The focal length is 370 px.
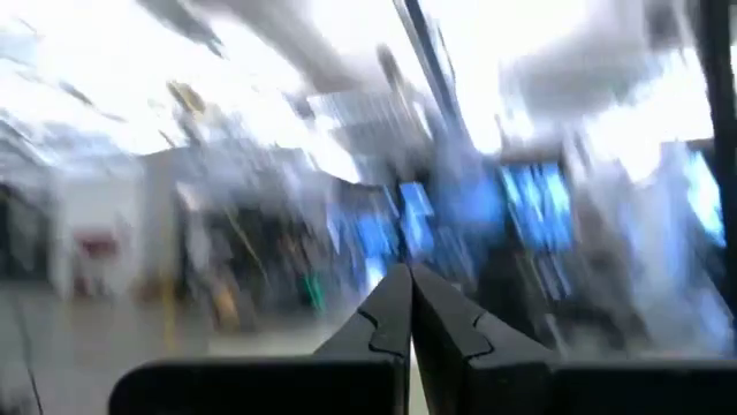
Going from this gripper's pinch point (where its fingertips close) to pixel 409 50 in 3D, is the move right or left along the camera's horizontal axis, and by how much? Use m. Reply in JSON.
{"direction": "right", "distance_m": 0.330}

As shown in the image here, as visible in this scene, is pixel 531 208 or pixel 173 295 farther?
pixel 173 295

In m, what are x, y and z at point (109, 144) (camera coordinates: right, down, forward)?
(-2.801, -0.719, 3.958)

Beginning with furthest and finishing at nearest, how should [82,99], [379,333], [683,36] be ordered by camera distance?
[82,99], [683,36], [379,333]

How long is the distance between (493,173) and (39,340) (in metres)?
4.76

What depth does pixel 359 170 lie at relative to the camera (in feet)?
12.79

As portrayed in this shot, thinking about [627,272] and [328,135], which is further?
[328,135]

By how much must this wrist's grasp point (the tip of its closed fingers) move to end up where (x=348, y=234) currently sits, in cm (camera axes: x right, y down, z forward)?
(-25.4, 22.2, 385.2)

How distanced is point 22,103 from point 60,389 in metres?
2.67

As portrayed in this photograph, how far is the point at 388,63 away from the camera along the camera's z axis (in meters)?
3.56

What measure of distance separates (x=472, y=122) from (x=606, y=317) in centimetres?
213.4

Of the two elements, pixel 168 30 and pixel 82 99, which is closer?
pixel 168 30

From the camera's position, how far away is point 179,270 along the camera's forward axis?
13.011ft

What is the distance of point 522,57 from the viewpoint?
3.26 metres

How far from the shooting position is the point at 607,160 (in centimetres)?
334.9

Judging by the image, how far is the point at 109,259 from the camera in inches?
156.25

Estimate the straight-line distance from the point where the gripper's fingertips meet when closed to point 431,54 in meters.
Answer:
3.53

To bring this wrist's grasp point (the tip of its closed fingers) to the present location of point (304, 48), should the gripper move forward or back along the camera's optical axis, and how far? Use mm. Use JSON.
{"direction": "forward", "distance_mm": 3219}

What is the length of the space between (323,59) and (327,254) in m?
1.93

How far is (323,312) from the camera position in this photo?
3.91 meters

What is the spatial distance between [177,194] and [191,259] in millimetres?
727

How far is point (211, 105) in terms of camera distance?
378.4cm

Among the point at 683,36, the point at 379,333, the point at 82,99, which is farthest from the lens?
the point at 82,99

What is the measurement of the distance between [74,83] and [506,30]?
401.6cm

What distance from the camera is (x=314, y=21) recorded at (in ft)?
10.02

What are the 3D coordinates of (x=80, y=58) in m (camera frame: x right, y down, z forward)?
(-2.603, -1.371, 3.295)

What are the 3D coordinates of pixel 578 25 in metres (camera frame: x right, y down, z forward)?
(1.674, -1.499, 2.981)
